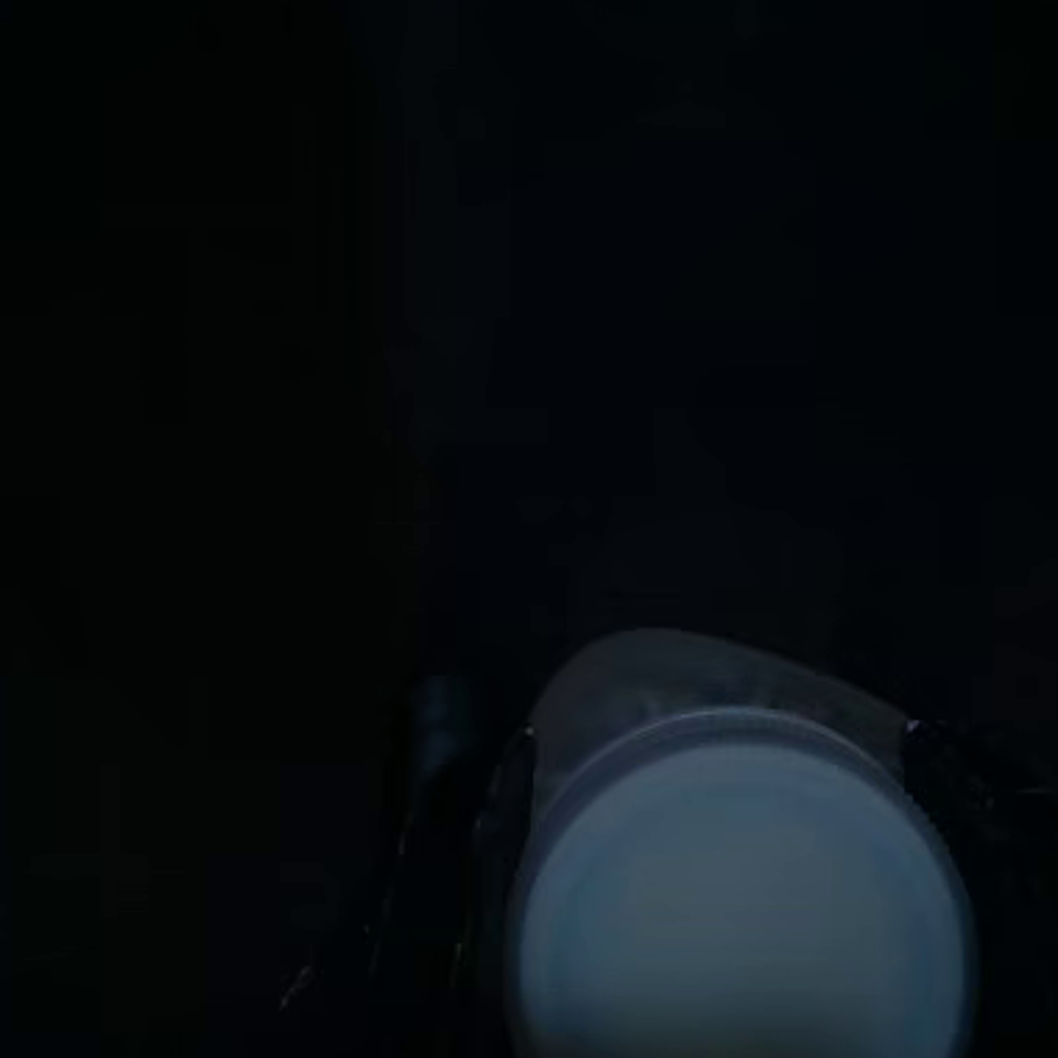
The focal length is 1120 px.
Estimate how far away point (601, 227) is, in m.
0.572
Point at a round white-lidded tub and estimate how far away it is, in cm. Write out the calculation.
Position in the image: (743, 978)
Opposite edges: (509, 958), (972, 958)
Span in pixels = 972 - 509 = 463 px
Real span: about 3.3 cm
Depth = focal length * real span / span in pixels = 1120 * 3.3 / 463 = 8.0 cm
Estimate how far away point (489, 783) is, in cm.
9.0
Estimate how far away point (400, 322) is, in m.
0.557
